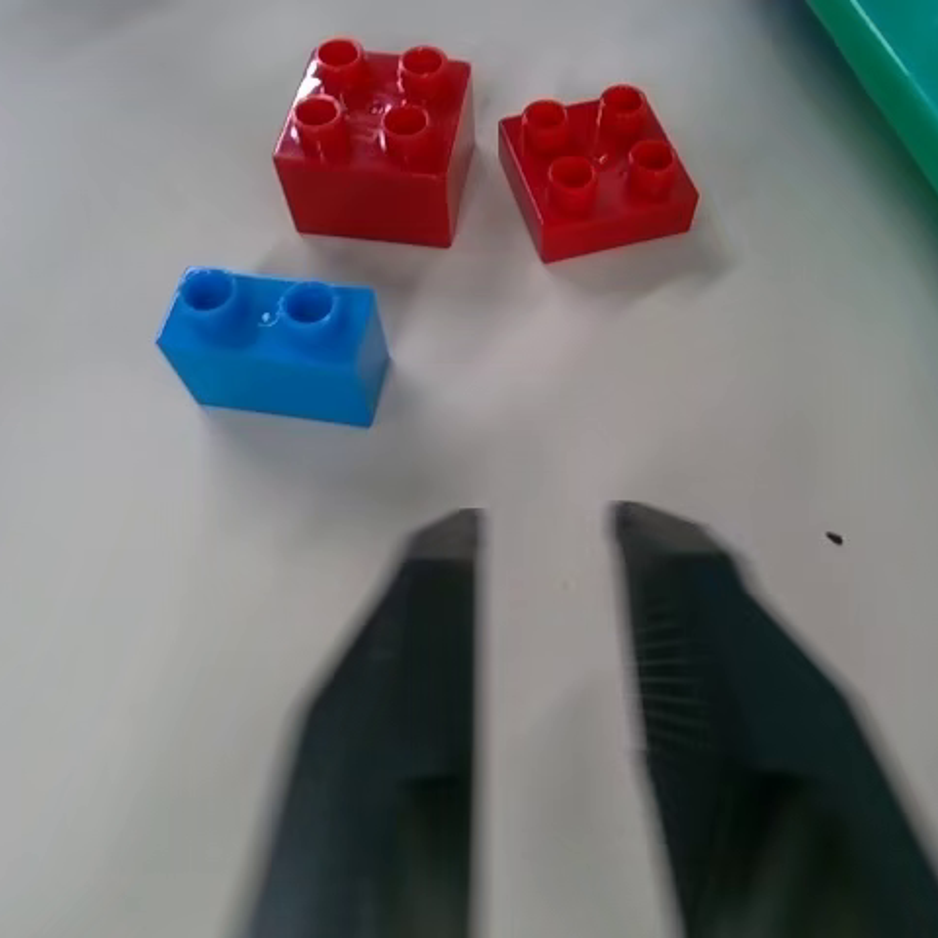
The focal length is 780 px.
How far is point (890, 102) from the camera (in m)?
0.138
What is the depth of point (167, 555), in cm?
13.0
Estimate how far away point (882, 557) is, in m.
0.132
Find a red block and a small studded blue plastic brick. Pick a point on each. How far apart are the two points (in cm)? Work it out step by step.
Red block: pixel (376, 141), depth ≈ 14.5 cm
Small studded blue plastic brick: pixel (255, 342), depth ≈ 12.4 cm
Gap across the image ≈ 4.4 cm
Depth gap = 14.5 - 12.4 = 2.1 cm
Total distance = √(gap across the image² + depth gap²) = √(4.4² + 2.1²) = 4.9 cm
